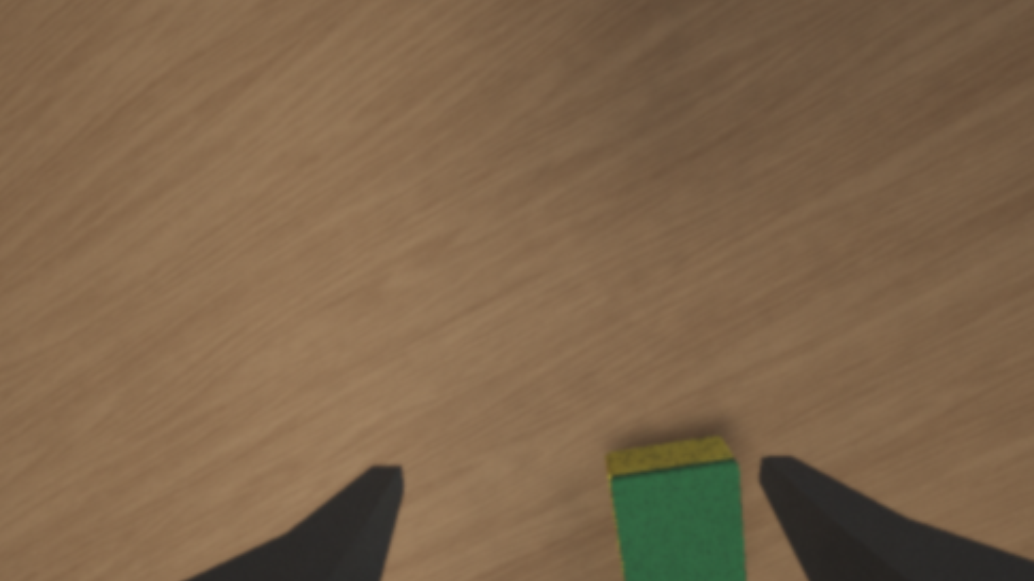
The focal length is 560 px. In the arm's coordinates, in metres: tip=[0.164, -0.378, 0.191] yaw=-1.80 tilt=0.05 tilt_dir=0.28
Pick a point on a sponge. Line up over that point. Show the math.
Sponge: pixel (679, 522)
Where the gripper would land: (559, 295)
Offset right in the picture ≈ 0.063 m
Offset up in the picture ≈ -0.119 m
Picture right, in the arm's axes = (cos(yaw), sin(yaw)) = (cos(-1.80), sin(-1.80)) = (-0.227, -0.974)
Picture up, in the arm's axes = (-sin(yaw), cos(yaw)) = (0.974, -0.227)
Move = offset right · picture right + offset up · picture up = 0.063 · (-0.227, -0.974) + (-0.119) · (0.974, -0.227) = (-0.130, -0.034) m
Target = tip + move = (0.164, -0.378) + (-0.130, -0.034) = (0.034, -0.412) m
Distance to move = √((-0.130)² + (-0.034)²) = 0.134 m
Already lined up (within 0.02 m)? 0.134 ≥ 0.02, so no
